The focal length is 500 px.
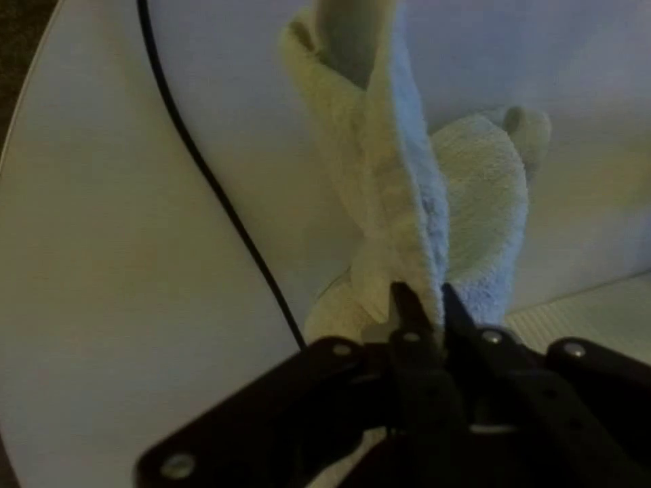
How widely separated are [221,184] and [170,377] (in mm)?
191

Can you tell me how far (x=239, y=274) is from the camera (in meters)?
0.394

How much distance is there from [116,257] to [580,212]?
0.358 meters

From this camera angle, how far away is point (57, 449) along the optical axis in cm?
47.4

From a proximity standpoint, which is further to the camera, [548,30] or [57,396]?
[57,396]

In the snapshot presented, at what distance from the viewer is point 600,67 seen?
1.086ft

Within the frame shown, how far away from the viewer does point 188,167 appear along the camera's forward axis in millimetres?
351

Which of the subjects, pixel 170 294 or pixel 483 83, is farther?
pixel 170 294

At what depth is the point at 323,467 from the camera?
11.4 centimetres

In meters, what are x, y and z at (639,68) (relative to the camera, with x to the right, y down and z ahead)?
(0.212, -0.119, 0.333)

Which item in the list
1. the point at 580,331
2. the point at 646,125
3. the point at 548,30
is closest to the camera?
the point at 548,30

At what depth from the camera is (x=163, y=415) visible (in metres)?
0.461

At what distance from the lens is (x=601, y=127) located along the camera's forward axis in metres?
0.351

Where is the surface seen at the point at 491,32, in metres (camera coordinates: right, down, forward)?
(0.106, -0.136, 0.318)

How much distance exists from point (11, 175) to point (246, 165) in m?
0.164

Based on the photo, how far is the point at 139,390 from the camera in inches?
17.52

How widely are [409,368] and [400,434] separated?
0.020 meters
